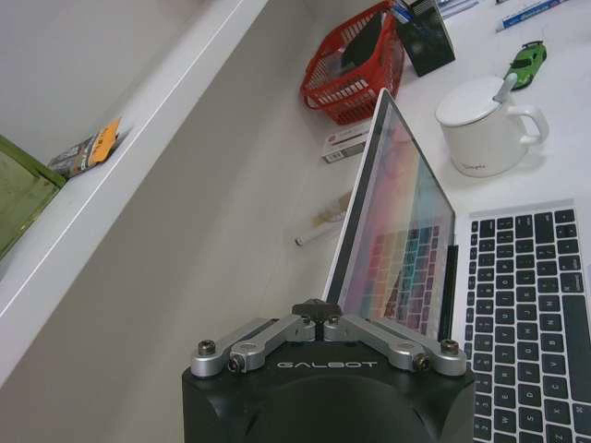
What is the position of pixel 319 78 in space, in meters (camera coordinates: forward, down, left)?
(0.790, -0.322, -0.047)

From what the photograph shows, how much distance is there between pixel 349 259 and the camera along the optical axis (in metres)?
0.25

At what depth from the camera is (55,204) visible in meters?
0.24

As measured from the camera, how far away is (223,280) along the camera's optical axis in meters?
0.55

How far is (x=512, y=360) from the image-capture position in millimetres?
325

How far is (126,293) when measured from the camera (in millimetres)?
442

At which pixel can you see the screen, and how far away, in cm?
(397, 232), 31.9 cm

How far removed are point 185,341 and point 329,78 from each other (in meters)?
0.62

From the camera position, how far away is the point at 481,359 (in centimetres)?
34.1

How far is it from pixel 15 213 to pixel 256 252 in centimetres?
38.3

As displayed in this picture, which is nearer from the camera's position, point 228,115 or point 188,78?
point 188,78

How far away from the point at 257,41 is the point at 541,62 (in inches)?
18.50

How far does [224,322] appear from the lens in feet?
1.79

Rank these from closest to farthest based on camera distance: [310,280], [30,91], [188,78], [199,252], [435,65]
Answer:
[188,78], [30,91], [199,252], [310,280], [435,65]

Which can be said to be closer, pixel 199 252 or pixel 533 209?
pixel 533 209

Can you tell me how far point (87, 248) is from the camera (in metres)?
0.19

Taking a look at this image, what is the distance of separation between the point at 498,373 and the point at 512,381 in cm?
1.3

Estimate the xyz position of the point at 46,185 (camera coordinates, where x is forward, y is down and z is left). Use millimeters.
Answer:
(263, -30, 182)
